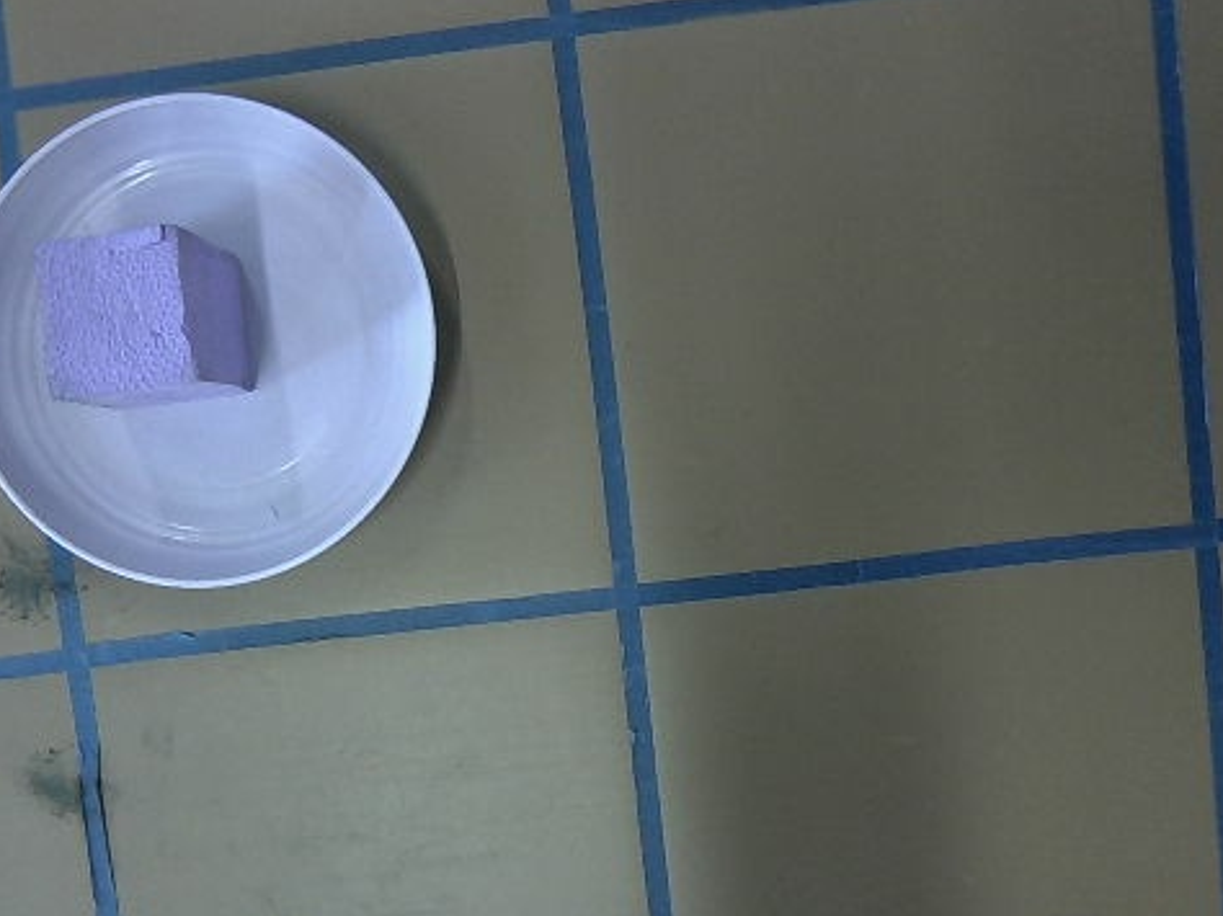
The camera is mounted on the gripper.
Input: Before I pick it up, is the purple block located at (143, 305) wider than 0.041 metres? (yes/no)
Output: yes
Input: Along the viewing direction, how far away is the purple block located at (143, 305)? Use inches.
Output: 17.4
